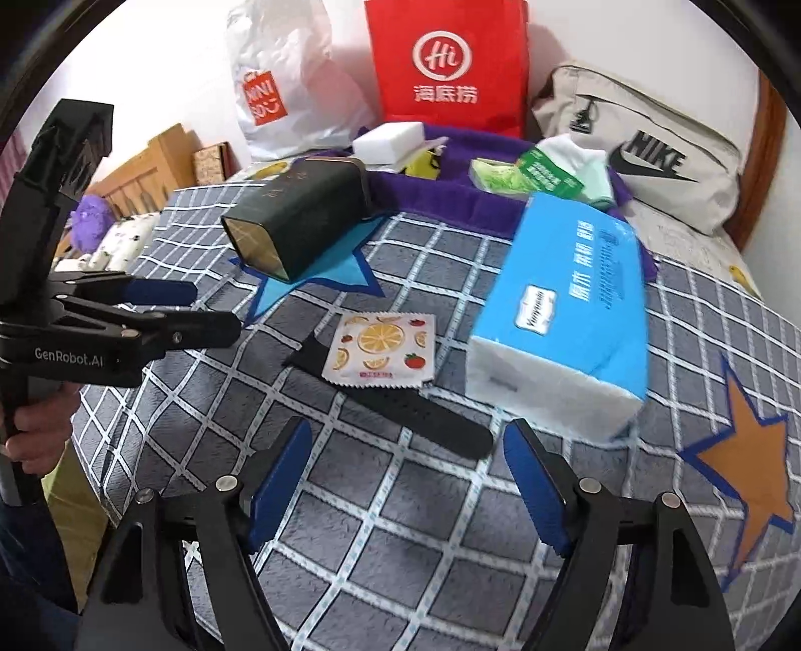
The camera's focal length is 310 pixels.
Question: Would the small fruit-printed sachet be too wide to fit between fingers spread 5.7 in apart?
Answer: No

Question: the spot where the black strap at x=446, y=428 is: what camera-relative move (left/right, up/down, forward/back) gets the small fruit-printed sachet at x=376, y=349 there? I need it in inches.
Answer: right: 1.5 / down: 1.6 / back: 1.2

